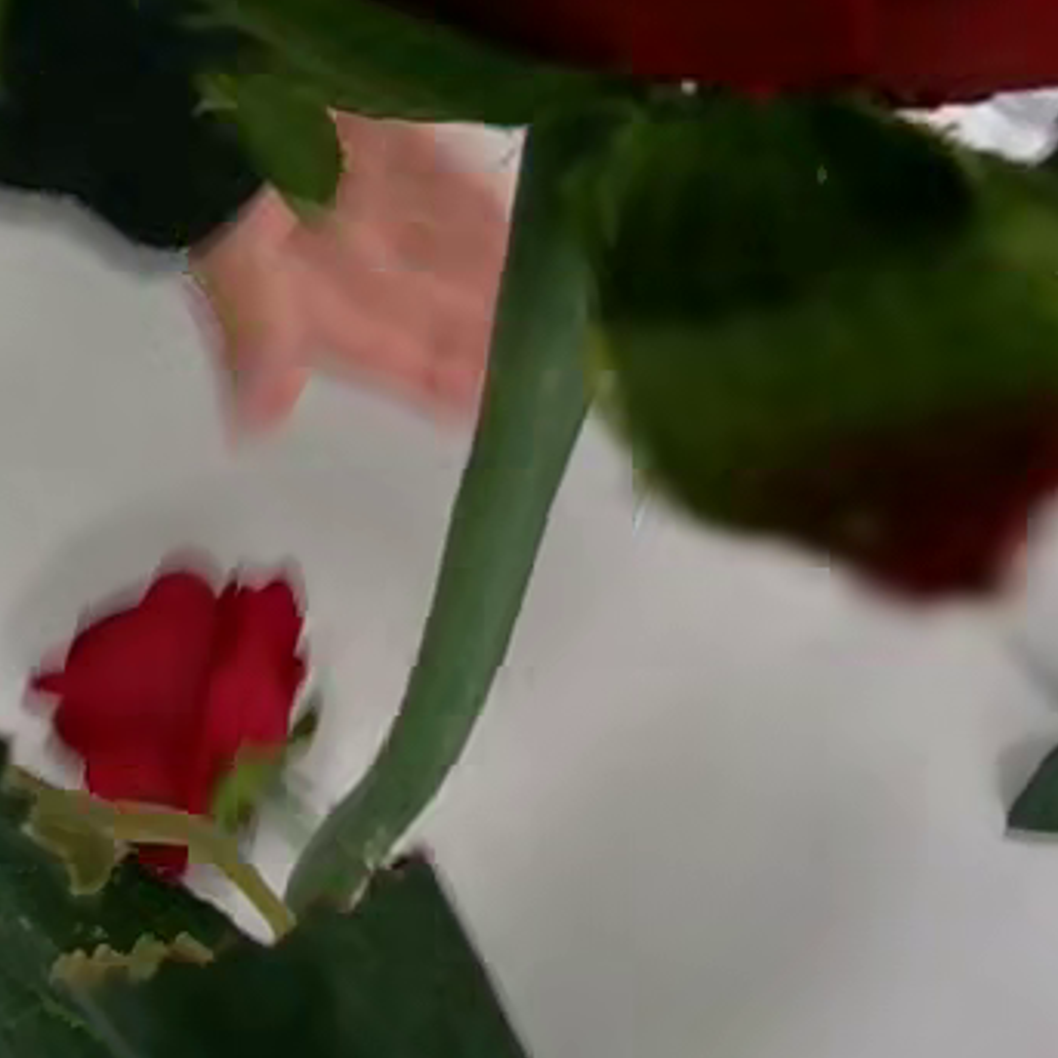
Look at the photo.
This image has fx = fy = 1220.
### Report the depth value at the red rose seen at (x=171, y=692). I need it in cm.
33.0 cm

### is the red rose seen at (x=171, y=692) over 9 cm wide
no

### Actual length of the red rose seen at (x=171, y=692), please. I need it in cm.
7.5 cm

